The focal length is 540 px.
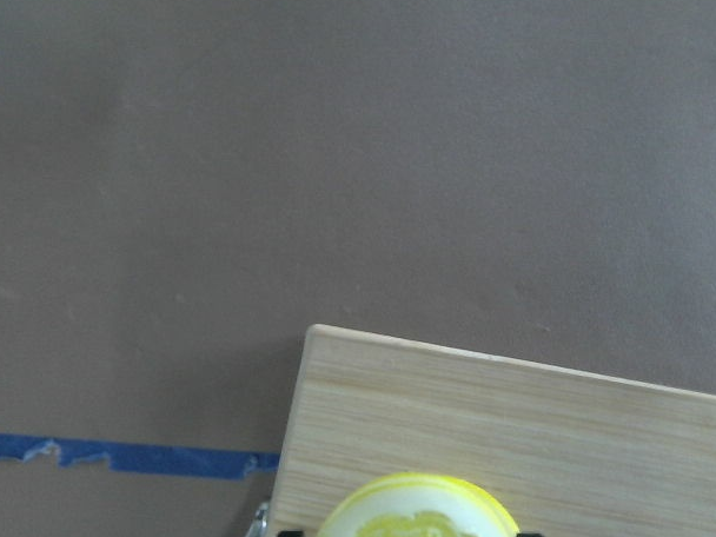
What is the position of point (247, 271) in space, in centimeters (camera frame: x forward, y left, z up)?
(21.8, 4.4, -0.1)

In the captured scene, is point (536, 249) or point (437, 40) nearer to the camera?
point (536, 249)

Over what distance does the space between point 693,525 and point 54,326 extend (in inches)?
9.46

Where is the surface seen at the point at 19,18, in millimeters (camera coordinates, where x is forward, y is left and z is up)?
(249, 155, 115)

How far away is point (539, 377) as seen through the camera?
0.187 meters

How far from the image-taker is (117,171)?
0.230 meters

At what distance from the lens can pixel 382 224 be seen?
0.723 feet

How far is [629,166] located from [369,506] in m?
0.168

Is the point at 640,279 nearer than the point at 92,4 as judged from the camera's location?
Yes

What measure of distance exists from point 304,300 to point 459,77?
116mm

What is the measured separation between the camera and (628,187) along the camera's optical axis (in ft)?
0.717

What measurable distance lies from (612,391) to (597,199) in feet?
0.255

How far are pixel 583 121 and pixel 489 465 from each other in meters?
0.143

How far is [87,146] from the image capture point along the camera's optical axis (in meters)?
0.233

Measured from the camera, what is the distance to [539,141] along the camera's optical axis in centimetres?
22.4

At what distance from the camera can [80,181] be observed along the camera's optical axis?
23.0 centimetres

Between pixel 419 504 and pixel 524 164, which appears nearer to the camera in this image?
pixel 419 504

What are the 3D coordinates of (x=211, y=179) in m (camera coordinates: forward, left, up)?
(0.228, 0.061, 0.037)

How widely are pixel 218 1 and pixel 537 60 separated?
0.144 metres

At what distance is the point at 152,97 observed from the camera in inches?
9.33

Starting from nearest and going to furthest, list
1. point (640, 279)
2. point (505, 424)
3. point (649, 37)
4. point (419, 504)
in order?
point (419, 504), point (505, 424), point (640, 279), point (649, 37)

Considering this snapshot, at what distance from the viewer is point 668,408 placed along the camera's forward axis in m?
0.183

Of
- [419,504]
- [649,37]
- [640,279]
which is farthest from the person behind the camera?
[649,37]
